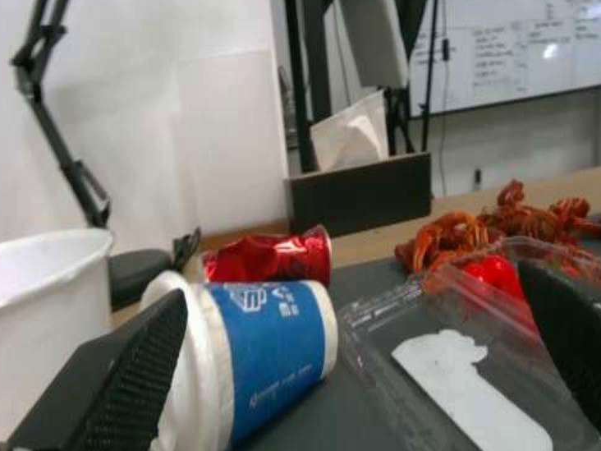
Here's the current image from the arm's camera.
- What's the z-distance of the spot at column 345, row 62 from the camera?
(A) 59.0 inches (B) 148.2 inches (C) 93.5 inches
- C
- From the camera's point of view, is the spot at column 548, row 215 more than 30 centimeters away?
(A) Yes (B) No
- A
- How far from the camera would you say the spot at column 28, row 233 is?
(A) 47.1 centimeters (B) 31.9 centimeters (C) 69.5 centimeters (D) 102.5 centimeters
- C
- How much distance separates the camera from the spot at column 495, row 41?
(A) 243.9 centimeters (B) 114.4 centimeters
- A
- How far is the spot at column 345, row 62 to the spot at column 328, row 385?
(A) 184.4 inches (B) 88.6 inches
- B
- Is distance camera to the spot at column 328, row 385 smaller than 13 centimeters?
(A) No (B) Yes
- A
